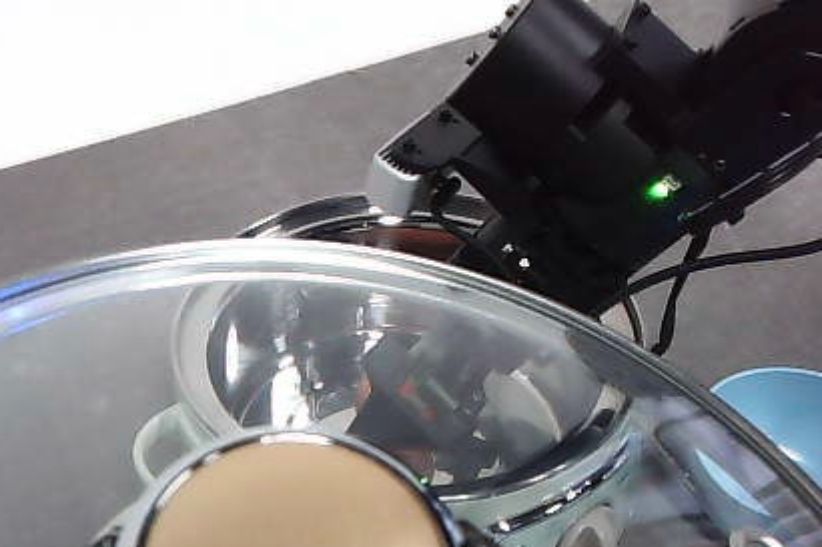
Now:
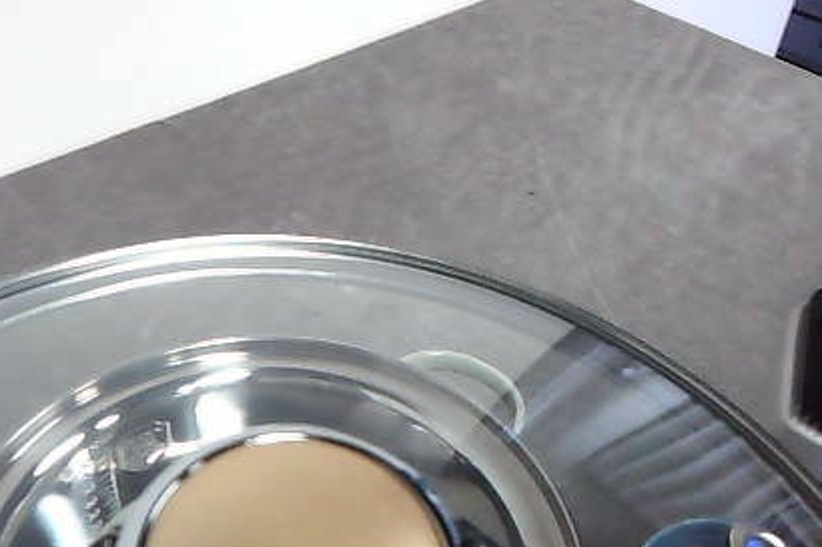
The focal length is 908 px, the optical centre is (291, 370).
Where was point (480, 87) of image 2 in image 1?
hidden
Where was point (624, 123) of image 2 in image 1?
hidden
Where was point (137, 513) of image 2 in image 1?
moved
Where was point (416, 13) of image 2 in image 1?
out of view
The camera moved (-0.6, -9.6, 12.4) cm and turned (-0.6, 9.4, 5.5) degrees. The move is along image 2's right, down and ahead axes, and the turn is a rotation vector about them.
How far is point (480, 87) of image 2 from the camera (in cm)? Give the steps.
Match in image 1: hidden, so can't triangulate
Depth ≈ 86.4 cm
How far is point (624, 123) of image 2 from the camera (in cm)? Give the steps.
Match in image 1: hidden, so can't triangulate
Depth ≈ 81.1 cm
